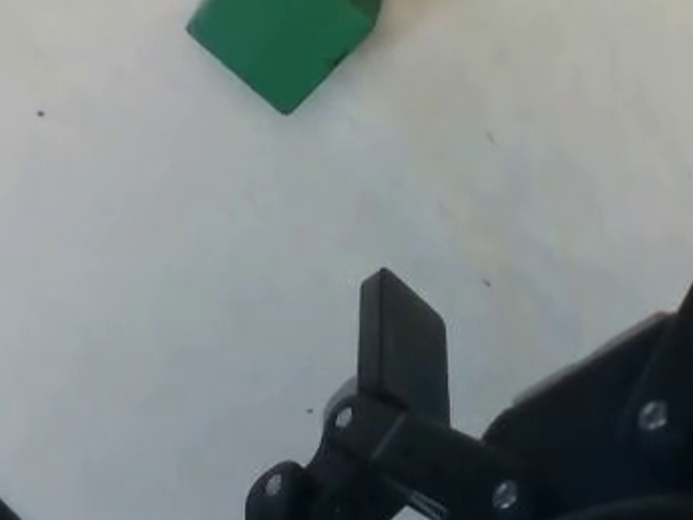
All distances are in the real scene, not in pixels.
Input: Next, the distance between the point at (x=155, y=298) and the point at (x=416, y=231). A rough figure will do. Say it as you would aloud.
Output: Thirteen centimetres
Input: Given the point at (x=573, y=85) and the point at (x=79, y=494), return the one closer to the camera.
Output: The point at (x=573, y=85)
Input: How far is the point at (x=665, y=308) away from the point at (x=627, y=296)? A rough figure will do. Say it as you would aloud.
Output: Two centimetres
Input: Is the point at (x=95, y=185) more distant from the camera than 30 centimetres? Return a boolean.
Output: True
Input: What's the camera's distance to the point at (x=627, y=296)? A rough figure will do. Say it as you would aloud.
Output: Fifty-three centimetres
